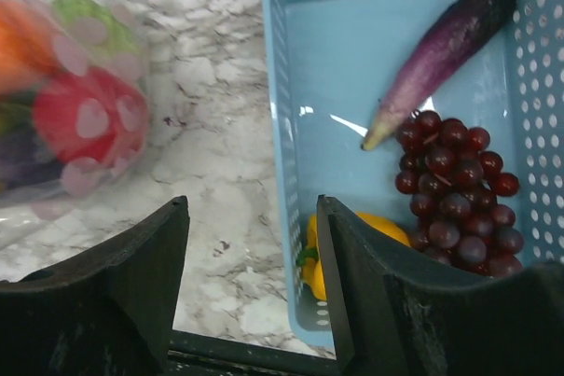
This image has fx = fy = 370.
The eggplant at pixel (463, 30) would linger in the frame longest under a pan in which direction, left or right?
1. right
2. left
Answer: 1.
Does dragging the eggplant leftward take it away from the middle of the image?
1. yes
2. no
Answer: 2.
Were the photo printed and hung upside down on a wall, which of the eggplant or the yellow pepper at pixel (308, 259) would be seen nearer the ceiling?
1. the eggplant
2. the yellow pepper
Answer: 2.
